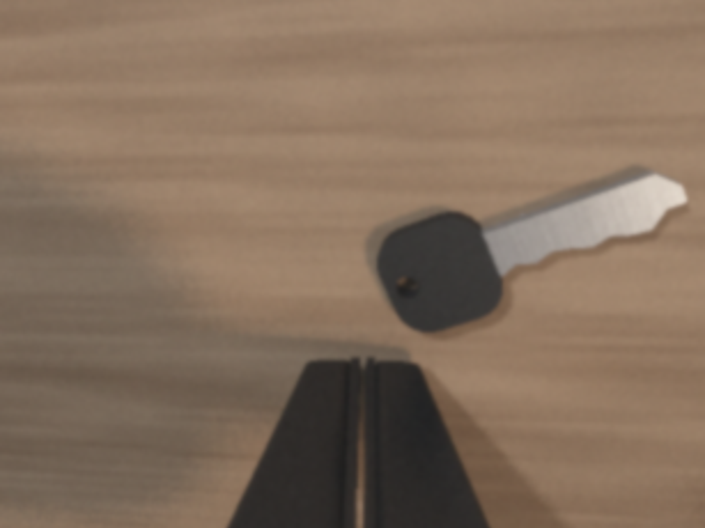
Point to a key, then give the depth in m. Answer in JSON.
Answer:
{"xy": [481, 258], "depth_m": 0.109}

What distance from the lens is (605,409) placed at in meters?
0.120

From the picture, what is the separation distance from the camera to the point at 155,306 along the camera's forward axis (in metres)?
0.127

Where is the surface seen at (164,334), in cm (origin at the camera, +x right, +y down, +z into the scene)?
(-3.5, 1.3, 12.9)

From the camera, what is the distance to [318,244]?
0.116m

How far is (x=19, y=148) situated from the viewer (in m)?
0.118

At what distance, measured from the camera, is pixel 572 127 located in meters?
0.102

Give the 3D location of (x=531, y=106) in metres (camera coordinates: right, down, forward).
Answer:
(0.027, -0.024, 0.101)

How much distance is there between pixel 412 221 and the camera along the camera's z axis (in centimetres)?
11.2

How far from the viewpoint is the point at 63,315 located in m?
0.131

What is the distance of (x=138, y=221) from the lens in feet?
0.394
